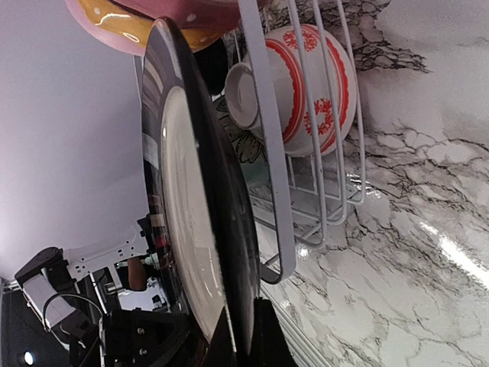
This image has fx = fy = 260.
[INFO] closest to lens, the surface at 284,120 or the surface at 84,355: The surface at 284,120.
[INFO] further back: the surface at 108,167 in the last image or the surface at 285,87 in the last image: The surface at 108,167 in the last image.
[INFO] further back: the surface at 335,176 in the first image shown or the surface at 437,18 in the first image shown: The surface at 335,176 in the first image shown.
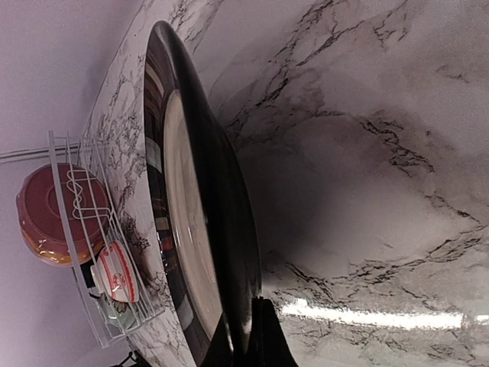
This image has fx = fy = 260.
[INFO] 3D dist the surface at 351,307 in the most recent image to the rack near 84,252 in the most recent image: 43 centimetres.
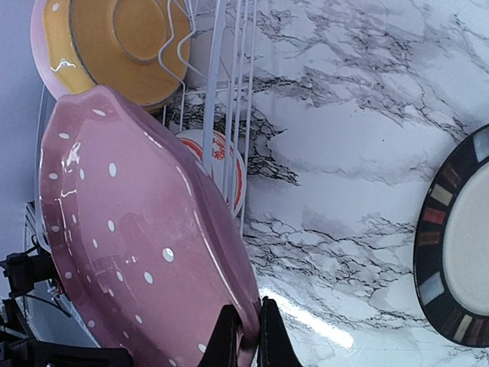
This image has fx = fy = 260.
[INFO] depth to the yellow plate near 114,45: 19 centimetres.
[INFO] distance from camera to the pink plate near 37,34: 15 centimetres.
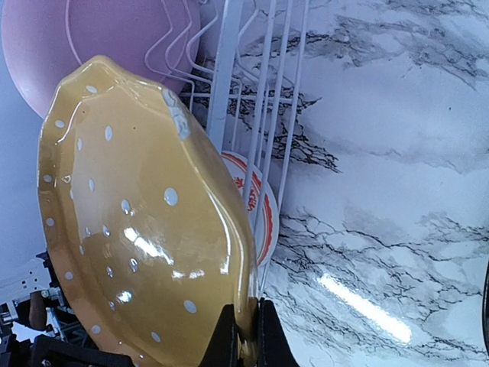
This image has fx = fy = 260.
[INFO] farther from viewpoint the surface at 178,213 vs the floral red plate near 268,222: The floral red plate near 268,222.
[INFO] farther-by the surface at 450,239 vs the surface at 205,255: 4 centimetres.
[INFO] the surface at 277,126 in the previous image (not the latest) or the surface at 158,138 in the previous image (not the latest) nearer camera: The surface at 158,138 in the previous image (not the latest).
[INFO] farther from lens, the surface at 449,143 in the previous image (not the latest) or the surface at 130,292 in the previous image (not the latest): The surface at 449,143 in the previous image (not the latest).
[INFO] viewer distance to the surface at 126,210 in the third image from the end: 42 centimetres.
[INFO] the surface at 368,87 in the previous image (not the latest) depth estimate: 23 centimetres.
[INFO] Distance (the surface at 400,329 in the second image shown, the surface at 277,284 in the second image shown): 9 centimetres.
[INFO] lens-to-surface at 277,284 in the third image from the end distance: 18 centimetres.
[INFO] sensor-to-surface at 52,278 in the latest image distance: 43 centimetres.
